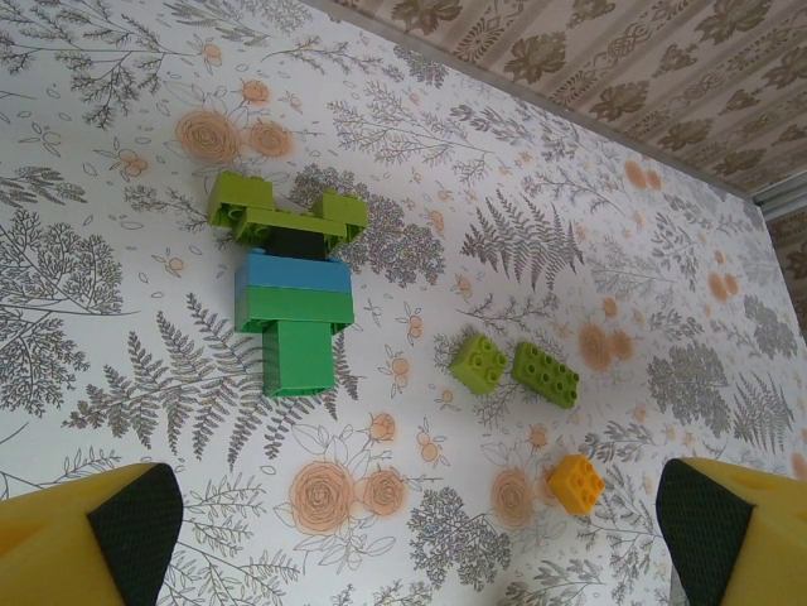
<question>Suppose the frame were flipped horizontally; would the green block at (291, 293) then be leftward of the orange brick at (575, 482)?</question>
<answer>no</answer>
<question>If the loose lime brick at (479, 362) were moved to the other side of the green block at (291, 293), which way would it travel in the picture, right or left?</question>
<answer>left</answer>
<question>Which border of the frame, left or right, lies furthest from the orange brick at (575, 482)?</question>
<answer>left</answer>
